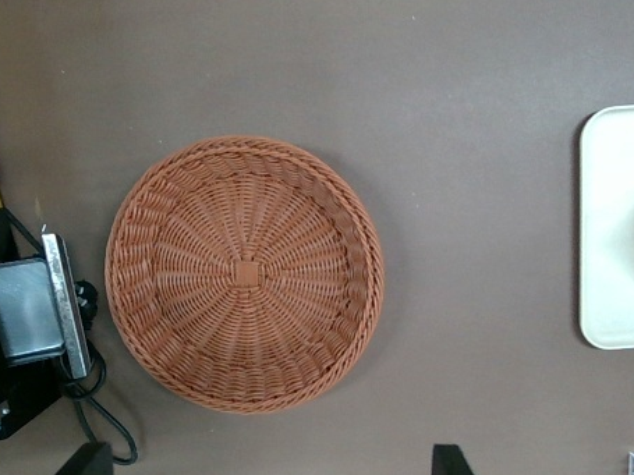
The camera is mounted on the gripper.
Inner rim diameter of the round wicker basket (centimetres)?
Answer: Around 27.3cm
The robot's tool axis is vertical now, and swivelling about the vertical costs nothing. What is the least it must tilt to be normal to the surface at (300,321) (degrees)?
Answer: Around 1°
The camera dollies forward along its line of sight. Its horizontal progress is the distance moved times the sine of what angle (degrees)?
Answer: Around 6°
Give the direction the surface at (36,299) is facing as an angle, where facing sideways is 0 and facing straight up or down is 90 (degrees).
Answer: Around 74°
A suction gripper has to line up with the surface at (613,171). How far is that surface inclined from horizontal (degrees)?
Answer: Around 1°
